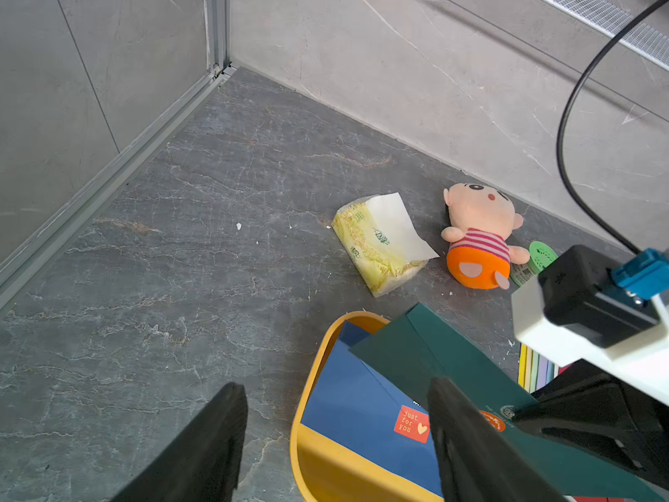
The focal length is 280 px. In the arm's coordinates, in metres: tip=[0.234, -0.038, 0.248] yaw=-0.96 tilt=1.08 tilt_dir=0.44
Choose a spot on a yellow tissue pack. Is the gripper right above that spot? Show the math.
Yellow tissue pack: pixel (373, 225)
Where the gripper would land: (266, 426)
Gap right in the image ≈ 0.113 m
Gap up in the image ≈ 0.226 m
Image right, in the arm's axes = (cos(yaw), sin(yaw)) = (cos(-0.96), sin(-0.96)) = (0.574, -0.819)
Image up, in the arm's axes = (-sin(yaw), cos(yaw)) = (0.819, 0.574)
Move = gap right × image right + gap up × image up = 0.113 × (0.574, -0.819) + 0.226 × (0.819, 0.574) = (0.250, 0.037) m
Goal = tip + move = (0.234, -0.038) + (0.250, 0.037) = (0.484, -0.001) m
Distance to move = √(0.250² + 0.037²) = 0.253 m
Lined up (within 0.02 m)? 0.253 ≥ 0.02, so no
